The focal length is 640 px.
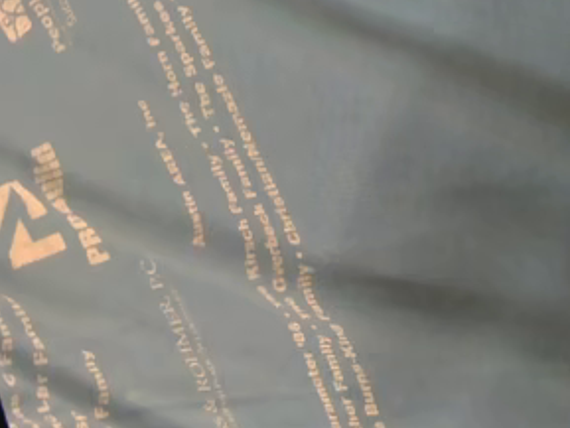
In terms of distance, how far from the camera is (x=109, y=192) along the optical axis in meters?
0.249

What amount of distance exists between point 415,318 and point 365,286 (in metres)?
0.018

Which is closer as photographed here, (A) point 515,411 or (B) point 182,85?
(A) point 515,411

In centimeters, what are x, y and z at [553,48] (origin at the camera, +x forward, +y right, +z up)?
(15.3, 6.6, 4.1)

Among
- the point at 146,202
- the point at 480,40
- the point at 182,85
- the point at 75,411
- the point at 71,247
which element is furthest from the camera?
the point at 75,411

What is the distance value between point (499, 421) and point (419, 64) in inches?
4.30

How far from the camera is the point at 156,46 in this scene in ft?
0.703

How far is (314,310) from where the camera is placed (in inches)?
8.49

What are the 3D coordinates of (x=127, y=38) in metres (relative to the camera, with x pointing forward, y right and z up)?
(0.219, -0.054, 0.061)

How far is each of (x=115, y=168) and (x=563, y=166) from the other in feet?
0.517

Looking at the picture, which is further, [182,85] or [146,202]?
[146,202]

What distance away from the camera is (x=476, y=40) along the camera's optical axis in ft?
0.530

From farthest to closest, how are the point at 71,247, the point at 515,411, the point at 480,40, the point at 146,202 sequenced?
1. the point at 71,247
2. the point at 146,202
3. the point at 515,411
4. the point at 480,40

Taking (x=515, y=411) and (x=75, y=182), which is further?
(x=75, y=182)

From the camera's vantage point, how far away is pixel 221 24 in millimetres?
199

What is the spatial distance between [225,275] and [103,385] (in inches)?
3.90

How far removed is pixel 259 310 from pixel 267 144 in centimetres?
6.1

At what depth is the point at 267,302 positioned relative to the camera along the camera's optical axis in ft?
0.740

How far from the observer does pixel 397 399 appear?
21.0 centimetres

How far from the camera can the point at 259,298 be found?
22.6 centimetres

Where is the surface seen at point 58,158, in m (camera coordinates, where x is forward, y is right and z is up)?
(0.257, -0.090, 0.022)

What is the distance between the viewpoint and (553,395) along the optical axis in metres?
0.182
